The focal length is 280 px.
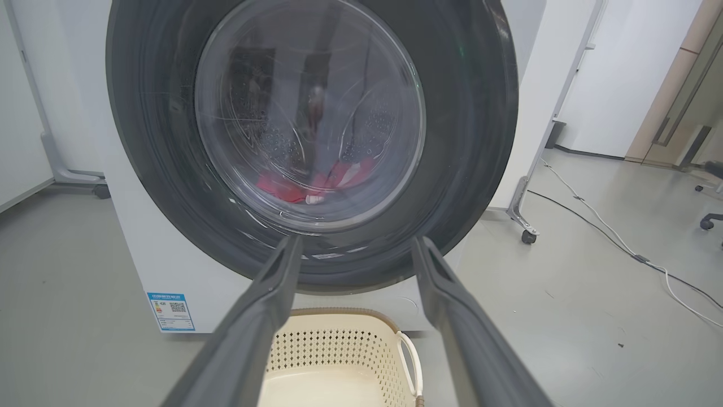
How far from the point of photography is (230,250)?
405 millimetres

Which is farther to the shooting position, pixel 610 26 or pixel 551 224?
pixel 610 26

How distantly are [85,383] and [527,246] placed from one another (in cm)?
127.1

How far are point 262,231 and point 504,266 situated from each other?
81.7 centimetres

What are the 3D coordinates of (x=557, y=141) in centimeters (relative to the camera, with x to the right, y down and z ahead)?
(192.7, -58.8, 266.7)

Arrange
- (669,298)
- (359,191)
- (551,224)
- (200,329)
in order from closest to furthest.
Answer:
(359,191) < (200,329) < (669,298) < (551,224)

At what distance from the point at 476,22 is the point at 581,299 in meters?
0.90

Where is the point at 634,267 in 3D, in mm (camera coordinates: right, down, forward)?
(1028, 248, 1001)

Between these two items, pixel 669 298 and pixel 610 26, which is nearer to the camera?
pixel 669 298

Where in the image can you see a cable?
[641,258]

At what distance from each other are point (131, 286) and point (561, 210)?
1760mm

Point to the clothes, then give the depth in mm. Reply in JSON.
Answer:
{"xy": [333, 178], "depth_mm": 460}

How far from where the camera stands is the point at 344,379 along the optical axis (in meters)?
0.51

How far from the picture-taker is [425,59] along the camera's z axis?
12.99 inches

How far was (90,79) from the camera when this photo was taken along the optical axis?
1.058 ft

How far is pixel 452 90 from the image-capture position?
13.15 inches

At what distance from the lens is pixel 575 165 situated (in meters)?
2.27

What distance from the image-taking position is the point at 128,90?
0.32 metres

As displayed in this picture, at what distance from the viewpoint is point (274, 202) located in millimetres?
435
